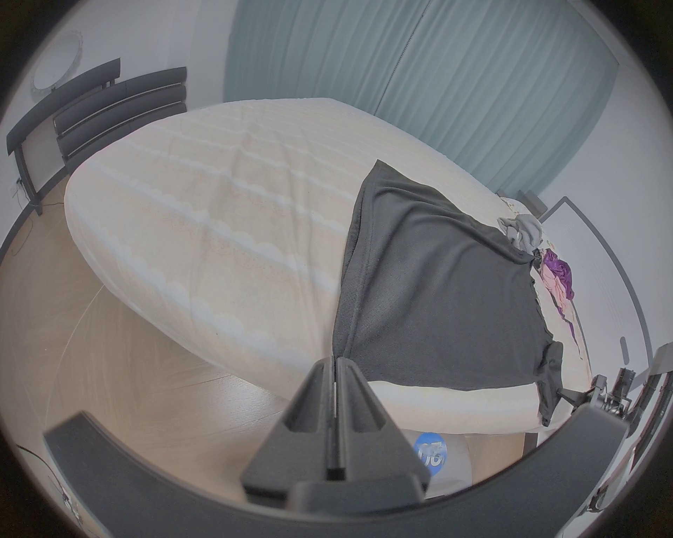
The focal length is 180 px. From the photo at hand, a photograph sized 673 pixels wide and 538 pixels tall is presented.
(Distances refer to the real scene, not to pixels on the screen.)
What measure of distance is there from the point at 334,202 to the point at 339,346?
189mm

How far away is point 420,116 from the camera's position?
3.602 ft

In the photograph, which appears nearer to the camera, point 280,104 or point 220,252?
point 220,252

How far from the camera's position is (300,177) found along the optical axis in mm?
253

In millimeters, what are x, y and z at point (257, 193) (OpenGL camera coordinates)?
(-97, 94, -206)

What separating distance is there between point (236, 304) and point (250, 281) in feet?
0.078

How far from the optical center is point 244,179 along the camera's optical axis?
212mm

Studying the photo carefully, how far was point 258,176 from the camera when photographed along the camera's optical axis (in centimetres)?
22.4

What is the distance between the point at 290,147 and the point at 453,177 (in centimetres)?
72.4

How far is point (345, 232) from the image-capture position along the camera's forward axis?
21.9 cm

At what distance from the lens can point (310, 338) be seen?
0.141m

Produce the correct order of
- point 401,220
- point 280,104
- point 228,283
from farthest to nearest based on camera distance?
1. point 280,104
2. point 401,220
3. point 228,283

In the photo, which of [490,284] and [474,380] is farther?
[490,284]

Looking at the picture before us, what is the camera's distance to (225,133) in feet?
0.900

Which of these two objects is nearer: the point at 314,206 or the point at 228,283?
the point at 228,283

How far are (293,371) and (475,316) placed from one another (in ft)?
0.778

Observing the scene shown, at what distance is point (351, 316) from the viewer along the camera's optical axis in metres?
0.150

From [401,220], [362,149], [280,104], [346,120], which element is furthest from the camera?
[346,120]

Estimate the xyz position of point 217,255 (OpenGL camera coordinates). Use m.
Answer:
(-0.107, 0.012, -0.148)

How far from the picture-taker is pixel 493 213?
61.2 cm

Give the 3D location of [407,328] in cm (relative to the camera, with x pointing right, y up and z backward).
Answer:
(7.0, -5.8, -16.7)

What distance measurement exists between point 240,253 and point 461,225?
0.404 m

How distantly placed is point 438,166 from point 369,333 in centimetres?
84.4
